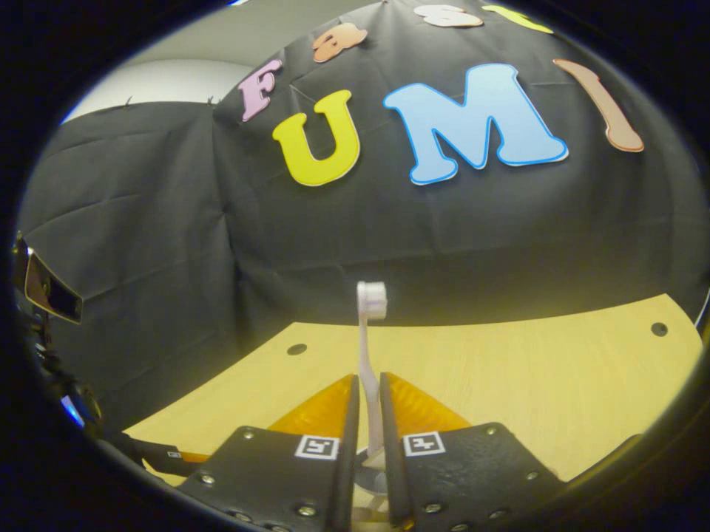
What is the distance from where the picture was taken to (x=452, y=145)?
1.404 ft

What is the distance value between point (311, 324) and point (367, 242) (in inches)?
13.91

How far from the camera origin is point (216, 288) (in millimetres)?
866

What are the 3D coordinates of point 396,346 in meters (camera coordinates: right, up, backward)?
(0.088, -0.198, -0.486)

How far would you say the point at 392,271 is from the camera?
2.019 ft

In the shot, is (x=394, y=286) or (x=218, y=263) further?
(x=218, y=263)

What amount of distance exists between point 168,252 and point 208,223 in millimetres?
236

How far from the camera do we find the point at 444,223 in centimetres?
49.8

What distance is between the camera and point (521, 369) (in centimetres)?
27.6

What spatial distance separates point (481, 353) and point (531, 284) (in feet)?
0.677

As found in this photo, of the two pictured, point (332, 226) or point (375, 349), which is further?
point (332, 226)

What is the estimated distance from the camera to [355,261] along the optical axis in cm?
66.8

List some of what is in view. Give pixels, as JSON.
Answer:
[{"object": "toothbrush", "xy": [372, 392]}]

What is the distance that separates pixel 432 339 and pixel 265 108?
103.9cm

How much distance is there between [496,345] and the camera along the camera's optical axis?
1.209ft

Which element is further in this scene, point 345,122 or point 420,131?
point 345,122

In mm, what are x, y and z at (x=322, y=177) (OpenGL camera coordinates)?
(-99, 296, -656)

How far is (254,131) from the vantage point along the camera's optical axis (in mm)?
735
